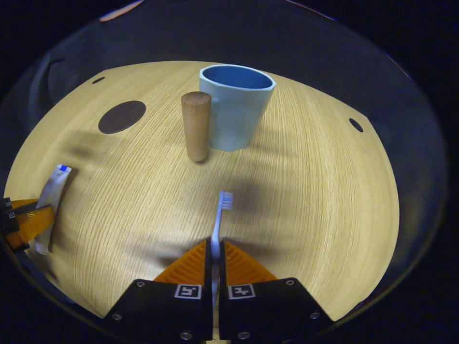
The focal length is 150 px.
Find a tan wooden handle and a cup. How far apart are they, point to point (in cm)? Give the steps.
Tan wooden handle: pixel (195, 125), depth ≈ 11.6 cm
Cup: pixel (236, 108), depth ≈ 13.1 cm
Gap across the image ≈ 4.4 cm
Depth gap = 13.1 - 11.6 = 1.5 cm
Straight-line distance = √(gap across the image² + depth gap²) = √(4.4² + 1.5²) = 4.6 cm
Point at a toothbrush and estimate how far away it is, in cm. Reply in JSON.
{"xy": [216, 244], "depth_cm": 13.4}
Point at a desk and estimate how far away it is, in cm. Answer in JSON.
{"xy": [313, 193], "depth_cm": 17.1}
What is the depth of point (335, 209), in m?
0.16
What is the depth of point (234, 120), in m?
0.14
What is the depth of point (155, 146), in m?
0.19
